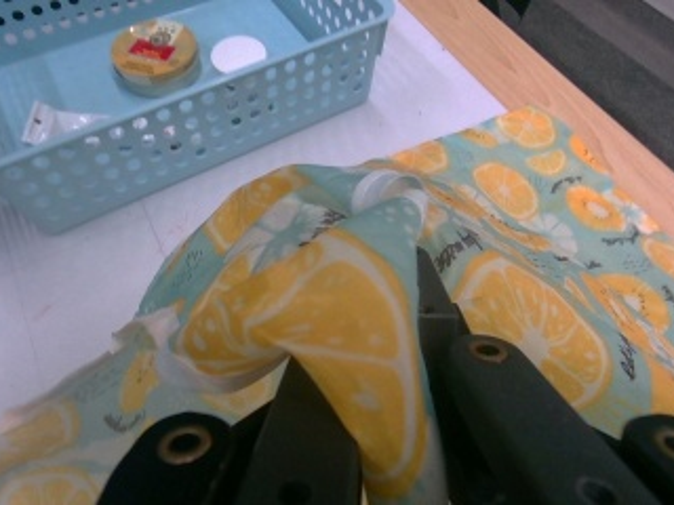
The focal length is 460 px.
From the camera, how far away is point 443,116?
15.04 inches

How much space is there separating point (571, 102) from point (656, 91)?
47.53 inches

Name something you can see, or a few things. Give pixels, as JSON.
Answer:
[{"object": "fabric", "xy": [335, 306]}]

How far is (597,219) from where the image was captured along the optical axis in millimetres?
329

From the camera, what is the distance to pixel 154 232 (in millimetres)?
321

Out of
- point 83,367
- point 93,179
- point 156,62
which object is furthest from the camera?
point 156,62

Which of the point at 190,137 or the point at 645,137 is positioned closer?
the point at 190,137

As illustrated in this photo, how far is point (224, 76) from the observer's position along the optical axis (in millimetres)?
283

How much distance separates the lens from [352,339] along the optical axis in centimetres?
7.0

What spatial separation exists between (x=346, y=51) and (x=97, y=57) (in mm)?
235

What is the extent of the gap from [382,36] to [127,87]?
217 millimetres

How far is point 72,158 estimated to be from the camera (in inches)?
10.59

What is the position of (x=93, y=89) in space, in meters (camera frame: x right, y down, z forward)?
(-0.205, -0.138, 0.384)

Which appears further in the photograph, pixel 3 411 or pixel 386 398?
pixel 3 411

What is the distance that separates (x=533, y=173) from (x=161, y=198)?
0.280m

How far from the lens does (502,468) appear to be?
55mm

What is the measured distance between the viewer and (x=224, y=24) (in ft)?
1.415

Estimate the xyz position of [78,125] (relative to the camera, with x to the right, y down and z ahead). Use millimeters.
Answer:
(-200, -99, 354)
